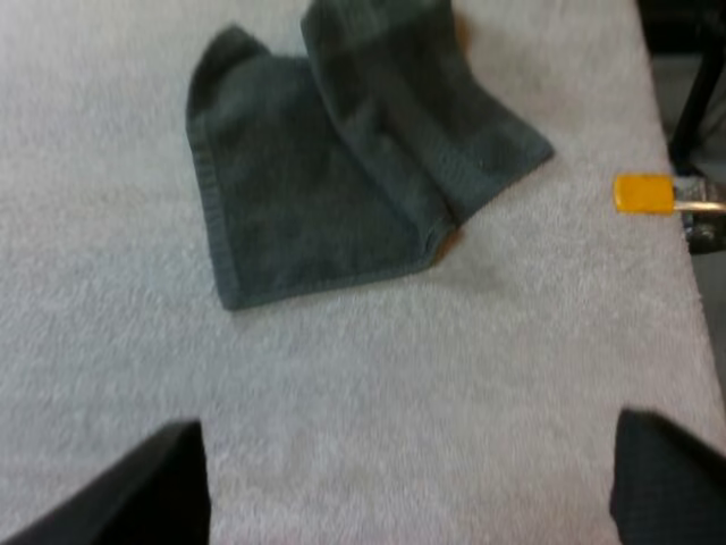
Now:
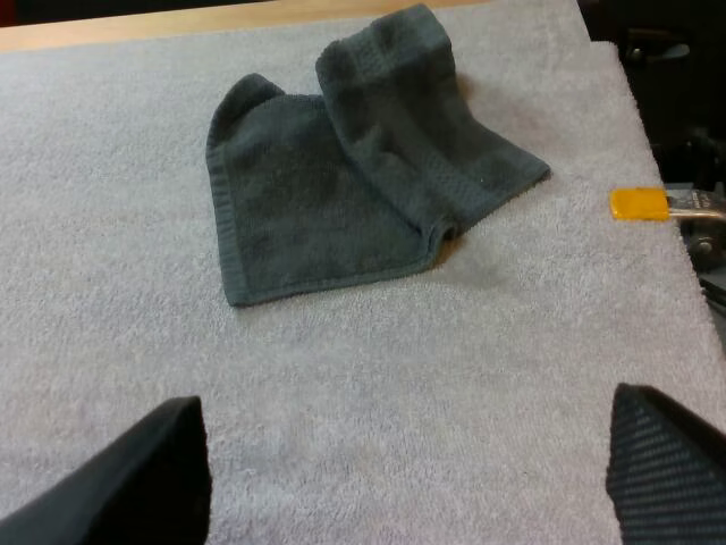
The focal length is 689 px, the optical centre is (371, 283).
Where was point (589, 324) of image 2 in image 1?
[585, 335]
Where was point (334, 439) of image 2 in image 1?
[334, 458]
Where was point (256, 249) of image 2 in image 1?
[248, 242]
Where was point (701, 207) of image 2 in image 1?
[707, 199]
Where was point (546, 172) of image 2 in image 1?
[549, 153]
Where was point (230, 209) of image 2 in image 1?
[217, 193]
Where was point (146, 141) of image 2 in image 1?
[120, 94]
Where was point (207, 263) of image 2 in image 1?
[197, 256]
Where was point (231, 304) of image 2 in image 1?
[226, 307]
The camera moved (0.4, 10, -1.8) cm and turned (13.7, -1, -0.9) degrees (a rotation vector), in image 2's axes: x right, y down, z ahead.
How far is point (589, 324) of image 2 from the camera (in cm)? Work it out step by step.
Match in image 1: (585, 335)
Lens distortion: small
With the camera's turn undone = (585, 335) rotated by (-13.7, 1, 0.9) degrees = (607, 512)
Shift in y = 512 - 324 = 188 px
Pixels from centre = 512 - 283 = 229 px
Depth = (focal length * move down - pixels from centre * move ahead) / shift = (689 * 10 - 229 * (-1.8)) / 188 = (6890 - (-412.2)) / 188 = 7302.2 / 188 = 38.8 cm
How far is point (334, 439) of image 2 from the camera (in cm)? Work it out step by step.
Match in image 1: (334, 458)
Lens distortion: small
With the camera's turn undone = (334, 458) rotated by (-13.7, 1, 0.9) degrees = (339, 648)
Shift in y = 648 - 439 = 209 px
Pixels from centre = 648 - 283 = 365 px
Depth = (focal length * move down - pixels from centre * move ahead) / shift = (689 * 10 - 365 * (-1.8)) / 209 = (6890 - (-657)) / 209 = 7547 / 209 = 36.1 cm
